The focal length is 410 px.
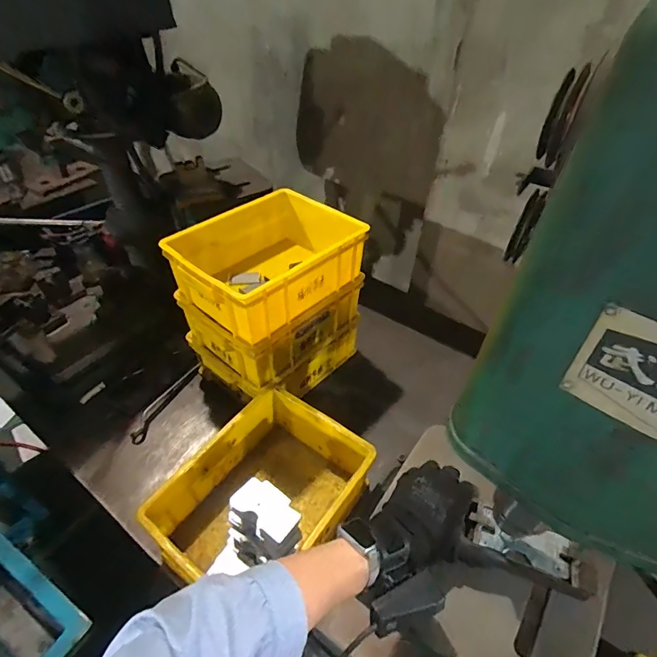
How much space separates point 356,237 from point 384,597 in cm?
60.8

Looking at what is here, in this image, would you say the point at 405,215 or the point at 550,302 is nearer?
the point at 550,302

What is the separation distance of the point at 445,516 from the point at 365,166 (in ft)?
3.894

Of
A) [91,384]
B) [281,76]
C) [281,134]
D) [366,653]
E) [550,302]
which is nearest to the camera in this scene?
[550,302]

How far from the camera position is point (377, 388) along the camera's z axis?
3.087 feet

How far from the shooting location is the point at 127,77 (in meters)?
0.846

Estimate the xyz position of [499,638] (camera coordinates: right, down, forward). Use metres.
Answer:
(0.172, 0.311, 0.416)

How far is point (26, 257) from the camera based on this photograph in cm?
120.2

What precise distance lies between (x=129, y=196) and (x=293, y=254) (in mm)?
445

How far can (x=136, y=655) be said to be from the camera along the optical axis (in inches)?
10.73

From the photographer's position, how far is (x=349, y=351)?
1029 mm

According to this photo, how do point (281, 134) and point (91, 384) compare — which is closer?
point (91, 384)

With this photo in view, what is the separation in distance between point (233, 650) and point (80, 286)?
1.041 meters

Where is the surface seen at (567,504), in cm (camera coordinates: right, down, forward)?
(12.8, 9.4, 22.1)

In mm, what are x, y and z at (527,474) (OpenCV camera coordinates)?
(114, 84, 238)

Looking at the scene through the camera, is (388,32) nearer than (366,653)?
No

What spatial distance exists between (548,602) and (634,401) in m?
0.392

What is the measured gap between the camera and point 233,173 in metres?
1.135

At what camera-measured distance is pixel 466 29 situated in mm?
892

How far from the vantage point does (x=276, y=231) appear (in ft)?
3.220

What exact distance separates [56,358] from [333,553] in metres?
0.865

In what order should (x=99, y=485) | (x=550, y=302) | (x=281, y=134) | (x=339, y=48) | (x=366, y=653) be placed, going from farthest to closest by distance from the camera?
1. (x=281, y=134)
2. (x=339, y=48)
3. (x=99, y=485)
4. (x=366, y=653)
5. (x=550, y=302)

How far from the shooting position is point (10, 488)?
1188 millimetres
